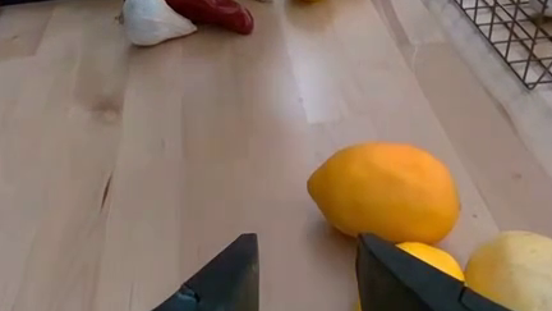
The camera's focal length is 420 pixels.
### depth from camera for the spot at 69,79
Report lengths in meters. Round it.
0.36

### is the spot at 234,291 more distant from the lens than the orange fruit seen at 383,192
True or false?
false

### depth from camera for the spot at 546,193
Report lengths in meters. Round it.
0.26

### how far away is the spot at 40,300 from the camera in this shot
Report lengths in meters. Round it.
0.22

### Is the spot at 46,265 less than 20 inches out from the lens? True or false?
true

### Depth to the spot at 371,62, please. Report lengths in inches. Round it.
14

